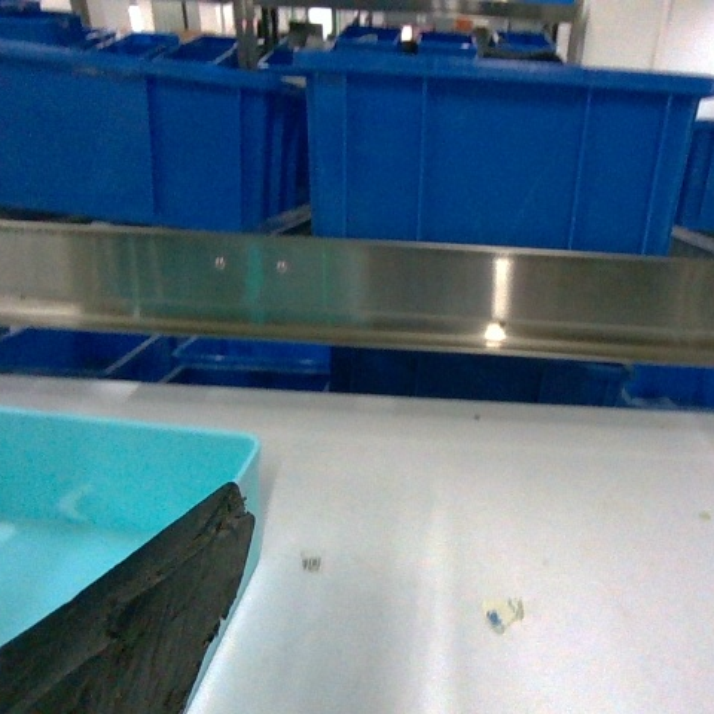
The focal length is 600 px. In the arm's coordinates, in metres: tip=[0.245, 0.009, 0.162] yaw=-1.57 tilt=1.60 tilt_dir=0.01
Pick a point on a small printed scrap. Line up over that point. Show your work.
Small printed scrap: pixel (503, 610)
Going straight down, the gripper lands: below the picture
Offset right in the picture ≈ 0.040 m
Offset up in the picture ≈ 0.203 m
Picture right, in the arm's axes = (cos(yaw), sin(yaw)) = (cos(-1.57), sin(-1.57)) = (0.001, -1.000)
Picture up, in the arm's axes = (-sin(yaw), cos(yaw)) = (1.000, 0.001)
Move = offset right * picture right + offset up * picture up = 0.040 * (0.001, -1.000) + 0.203 * (1.000, 0.001) = (0.203, -0.040) m
Goal = tip + move = (0.245, 0.009) + (0.203, -0.040) = (0.448, -0.031) m
Length of the move = sqrt(0.203^2 + (-0.040)^2) = 0.207 m
Lined up to begin with (within 0.02 m)? 0.207 >= 0.02, so no
